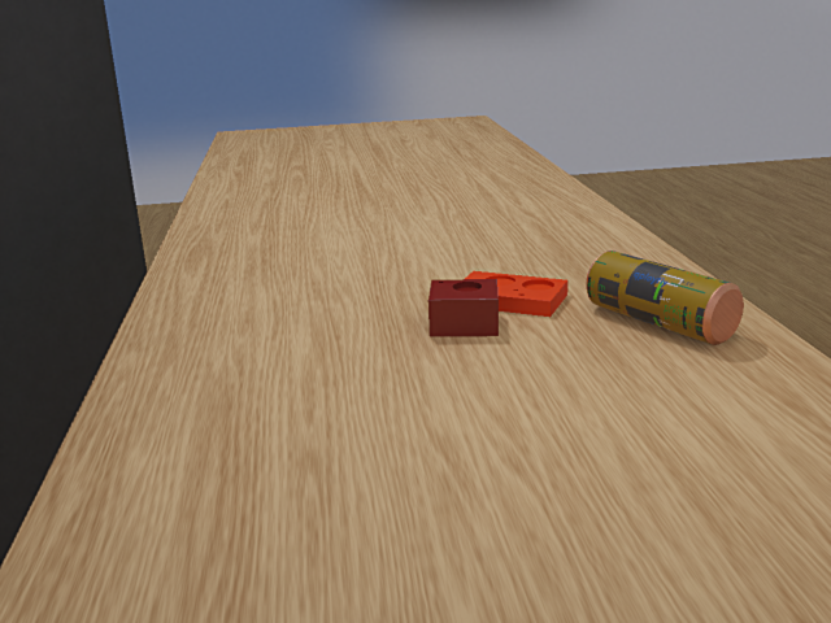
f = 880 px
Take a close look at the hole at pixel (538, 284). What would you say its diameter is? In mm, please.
31
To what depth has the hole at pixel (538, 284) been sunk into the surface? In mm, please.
5
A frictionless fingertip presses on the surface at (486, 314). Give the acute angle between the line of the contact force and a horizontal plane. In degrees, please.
0
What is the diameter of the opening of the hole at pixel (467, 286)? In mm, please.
27
